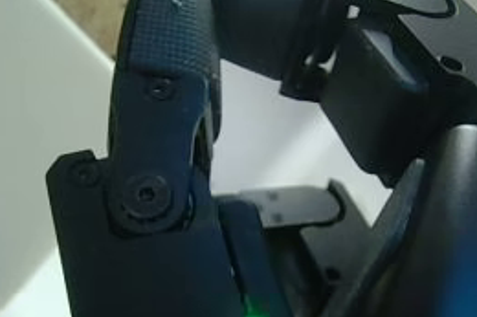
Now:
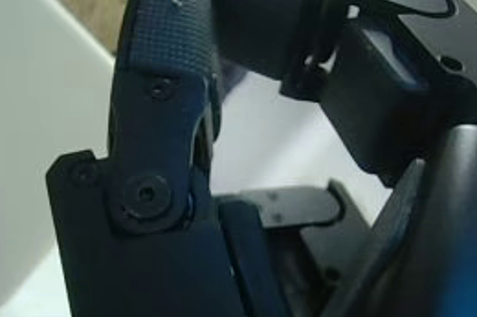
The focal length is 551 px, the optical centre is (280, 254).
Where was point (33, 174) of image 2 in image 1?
[33, 177]
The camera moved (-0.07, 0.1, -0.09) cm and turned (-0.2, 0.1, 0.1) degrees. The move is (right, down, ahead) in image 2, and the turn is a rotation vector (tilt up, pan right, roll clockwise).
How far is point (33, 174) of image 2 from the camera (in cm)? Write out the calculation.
Match in image 1: (33, 177)
Lens distortion: small
With the camera's turn undone = (33, 177) rotated by (0.2, -0.1, -0.1) degrees = (32, 175)
Parallax in x = 32 - 33 = -1 px, too small to triangulate
Depth by eye ≈ 27.6 cm
